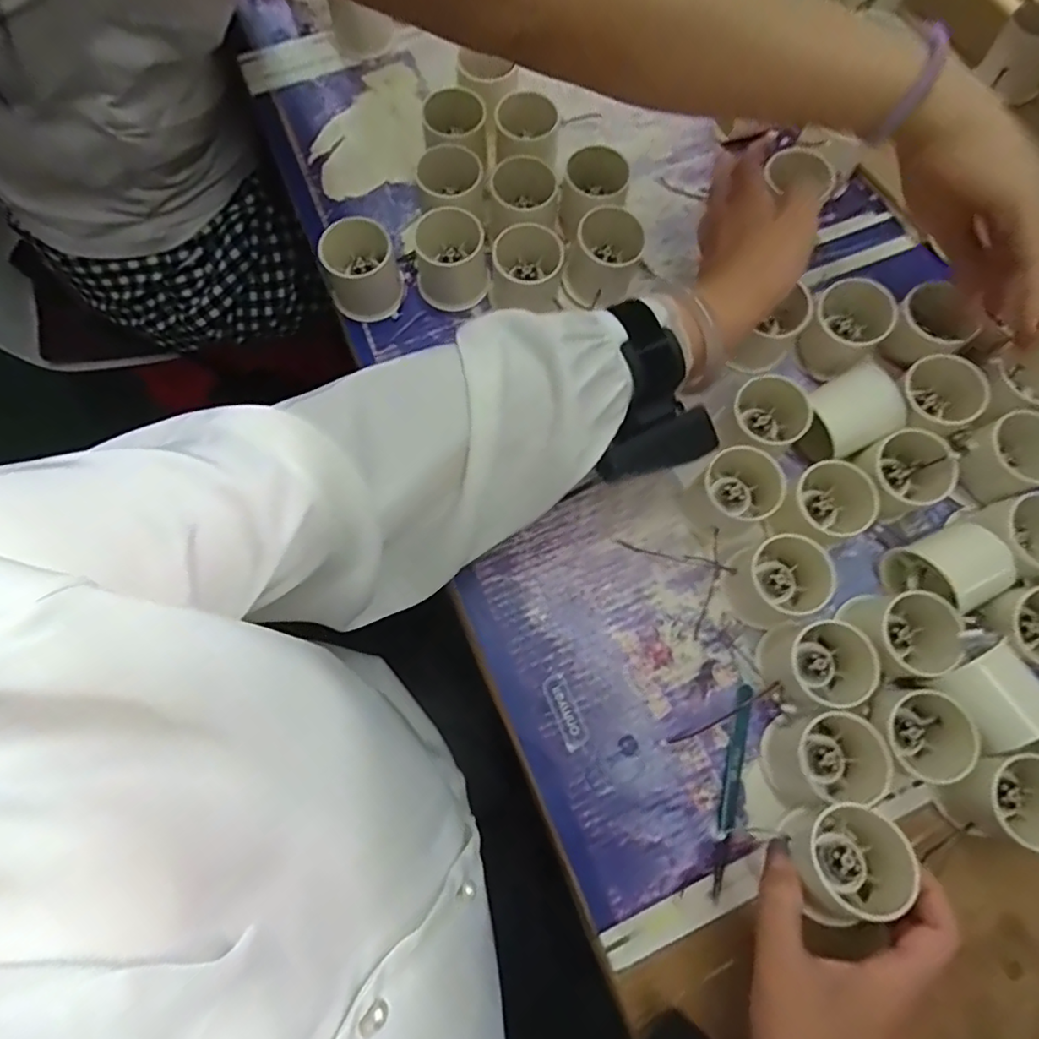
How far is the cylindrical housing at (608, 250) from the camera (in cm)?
44.2
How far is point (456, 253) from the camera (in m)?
0.417
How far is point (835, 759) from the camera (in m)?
0.331
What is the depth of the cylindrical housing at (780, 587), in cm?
38.2
